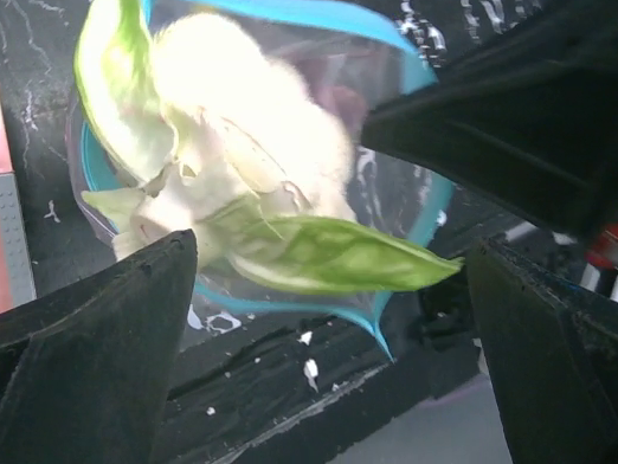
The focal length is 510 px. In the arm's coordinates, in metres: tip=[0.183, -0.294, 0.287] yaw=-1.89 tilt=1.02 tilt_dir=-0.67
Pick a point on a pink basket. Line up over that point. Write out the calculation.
Pink basket: pixel (5, 223)
Going straight down, the gripper lands at: (285, 240)
Offset right in the image ≈ -0.094 m
Offset up in the image ≈ 0.004 m
Image right, in the arm's axes = (cos(yaw), sin(yaw)) = (cos(-1.89), sin(-1.89)) = (-0.314, -0.949)
Image up, in the arm's axes = (-sin(yaw), cos(yaw)) = (0.949, -0.314)
Move = offset right × image right + offset up × image up = -0.094 × (-0.314, -0.949) + 0.004 × (0.949, -0.314) = (0.033, 0.088) m
Goal = tip + move = (0.183, -0.294) + (0.033, 0.088) = (0.216, -0.206) m
Length of the move = √(0.033² + 0.088²) = 0.094 m
Lined up before moving (within 0.02 m)? 0.094 ≥ 0.02, so no
